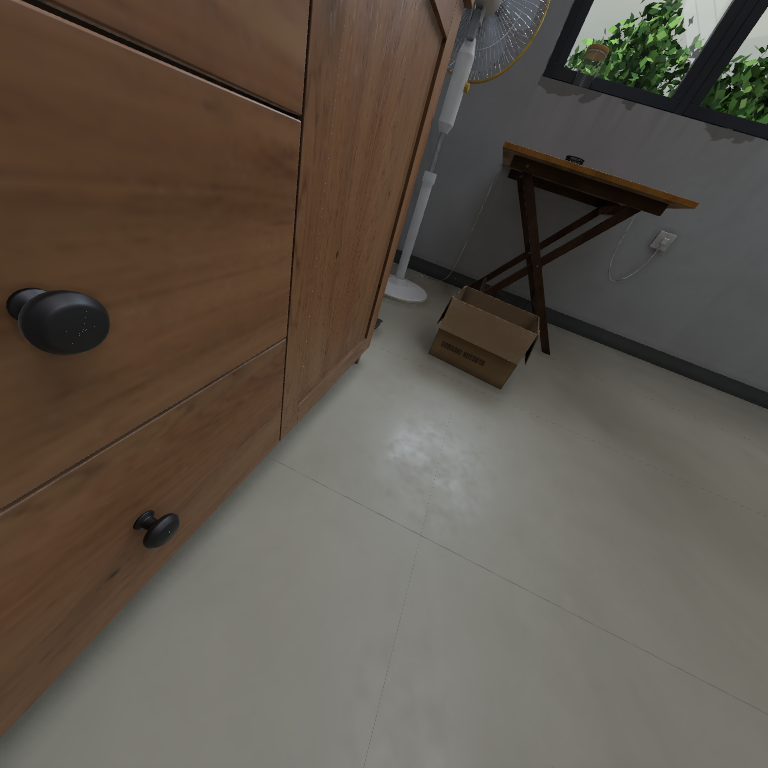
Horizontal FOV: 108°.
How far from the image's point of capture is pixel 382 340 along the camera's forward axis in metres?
1.112

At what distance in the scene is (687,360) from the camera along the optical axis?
179.7 cm

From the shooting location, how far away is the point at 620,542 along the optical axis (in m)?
0.663

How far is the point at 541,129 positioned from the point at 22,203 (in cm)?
212.3

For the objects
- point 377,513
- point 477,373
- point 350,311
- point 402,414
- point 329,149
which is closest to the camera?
point 329,149

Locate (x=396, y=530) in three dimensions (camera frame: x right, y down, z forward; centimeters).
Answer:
(2.4, 28.3, 54.1)

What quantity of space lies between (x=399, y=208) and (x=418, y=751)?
887 mm

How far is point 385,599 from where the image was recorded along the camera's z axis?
1.476 feet

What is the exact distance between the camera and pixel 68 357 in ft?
0.558

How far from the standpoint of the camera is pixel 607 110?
4.553ft

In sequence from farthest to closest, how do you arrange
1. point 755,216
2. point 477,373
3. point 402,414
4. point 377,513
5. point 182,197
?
point 755,216
point 477,373
point 402,414
point 377,513
point 182,197

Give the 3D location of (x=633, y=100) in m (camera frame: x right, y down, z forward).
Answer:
(1.283, -1.457, 1.441)

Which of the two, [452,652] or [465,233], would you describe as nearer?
[452,652]

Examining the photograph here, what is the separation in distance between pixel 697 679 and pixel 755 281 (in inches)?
82.14

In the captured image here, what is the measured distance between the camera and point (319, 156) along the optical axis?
303 mm

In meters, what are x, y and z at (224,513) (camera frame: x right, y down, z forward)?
(-0.275, 0.223, 0.483)

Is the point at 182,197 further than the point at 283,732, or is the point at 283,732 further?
the point at 283,732

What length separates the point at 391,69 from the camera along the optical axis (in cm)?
37.5

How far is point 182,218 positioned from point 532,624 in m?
0.717

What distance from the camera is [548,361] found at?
1.410m

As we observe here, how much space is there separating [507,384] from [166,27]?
1.152 meters

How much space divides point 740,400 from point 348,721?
2.717 meters

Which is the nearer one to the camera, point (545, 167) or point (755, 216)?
point (545, 167)
